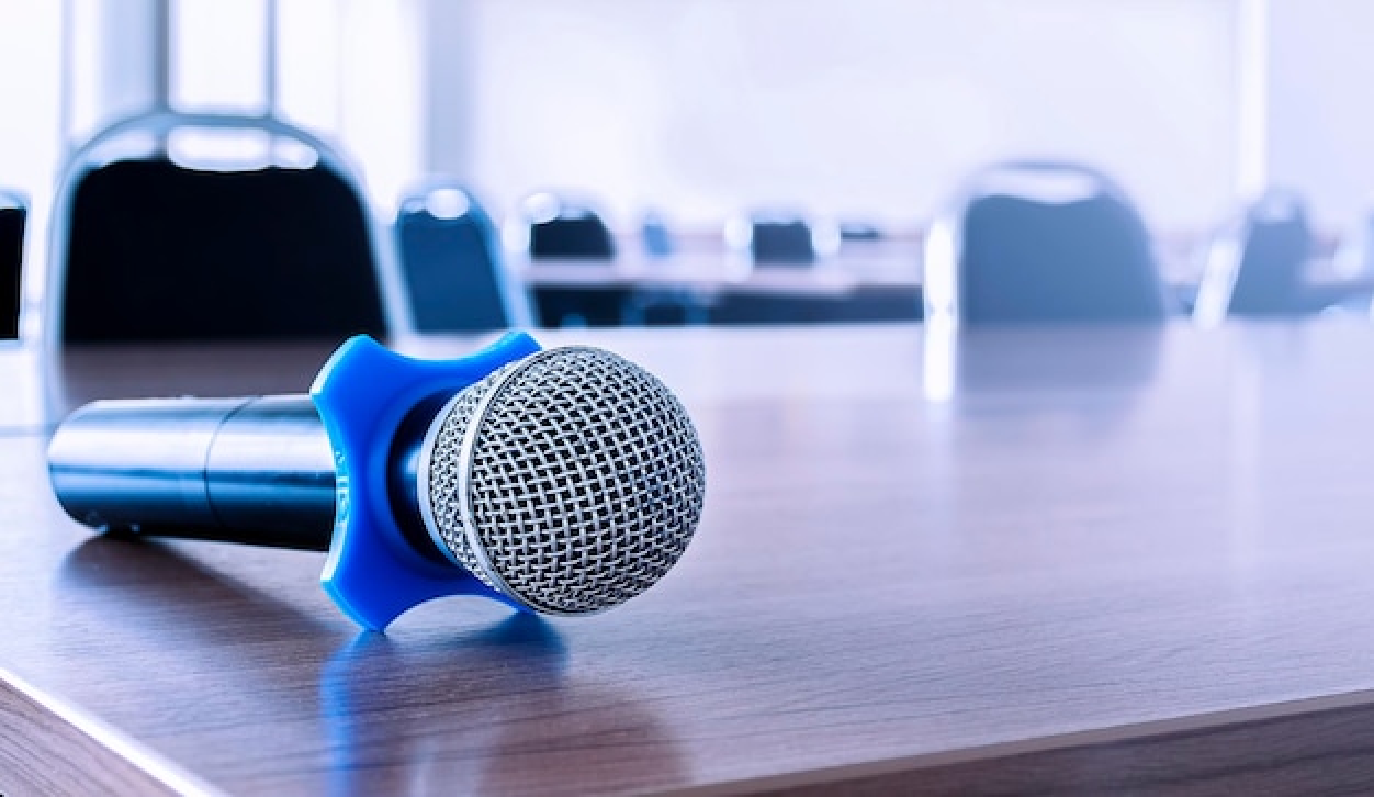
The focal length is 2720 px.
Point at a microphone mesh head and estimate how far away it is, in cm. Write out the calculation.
Position in the image: (565, 479)
Edge pixels: (420, 481), (705, 479)
Apparent size = sqrt((705 - 420)^2 + (481 - 479)^2) = 285 px
Physical size: about 5.6 cm
Distance = focal length * physical size / apparent size = 2720 * 5.6 / 285 = 53.4 cm
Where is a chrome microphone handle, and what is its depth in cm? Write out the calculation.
Position in the image: (200, 468)
Edge pixels: (49, 459), (334, 479)
Apparent size = sqrt((334 - 49)^2 + (479 - 459)^2) = 286 px
Physical size: about 6.7 cm
Distance = focal length * physical size / apparent size = 2720 * 6.7 / 286 = 63.7 cm
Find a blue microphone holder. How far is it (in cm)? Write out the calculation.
Position in the image: (363, 473)
Edge pixels: (372, 629), (398, 354)
Apparent size = sqrt((398 - 372)^2 + (629 - 354)^2) = 276 px
Physical size: about 5.7 cm
Distance = focal length * physical size / apparent size = 2720 * 5.7 / 276 = 56.2 cm
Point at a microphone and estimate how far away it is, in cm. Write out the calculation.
Position in the image: (413, 475)
Edge pixels: (49, 466), (703, 484)
Apparent size = sqrt((703 - 49)^2 + (484 - 466)^2) = 654 px
Physical size: about 13.4 cm
Distance = focal length * physical size / apparent size = 2720 * 13.4 / 654 = 55.7 cm
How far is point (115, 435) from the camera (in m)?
0.679
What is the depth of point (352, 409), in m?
0.557
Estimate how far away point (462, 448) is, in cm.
53.2
